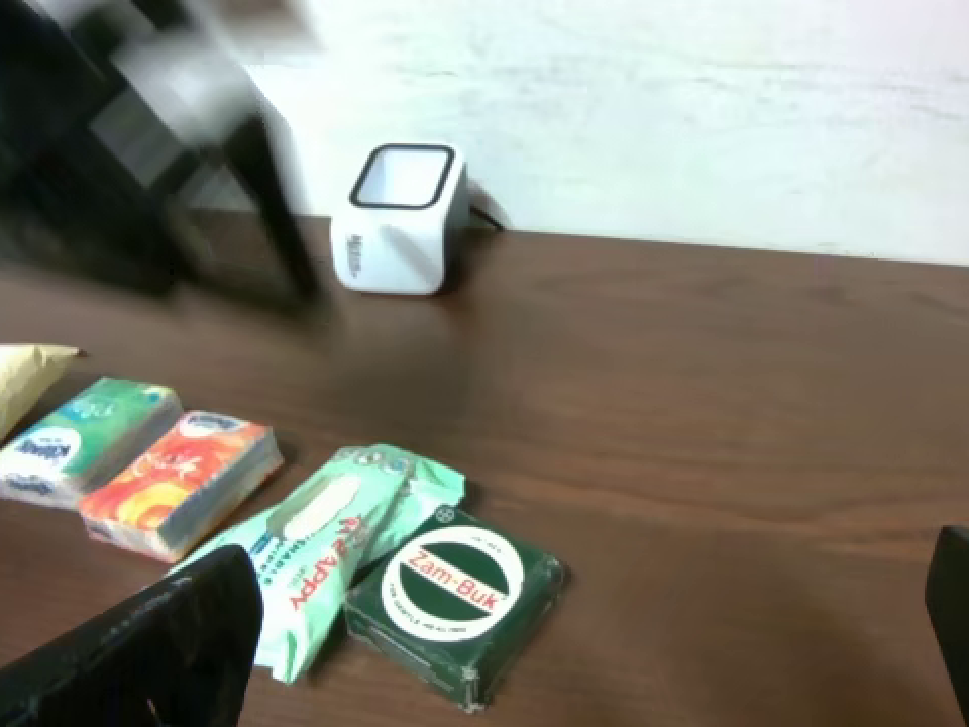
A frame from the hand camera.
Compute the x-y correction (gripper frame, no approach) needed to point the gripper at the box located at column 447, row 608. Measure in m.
0.052 m to the left, then 0.119 m down.

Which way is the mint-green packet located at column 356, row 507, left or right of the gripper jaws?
Left.

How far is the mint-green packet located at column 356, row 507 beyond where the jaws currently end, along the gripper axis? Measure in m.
0.158 m.

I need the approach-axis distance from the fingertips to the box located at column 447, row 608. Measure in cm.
11.6 cm.

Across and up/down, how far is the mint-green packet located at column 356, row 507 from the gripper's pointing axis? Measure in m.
0.098 m to the left, then 0.104 m down.

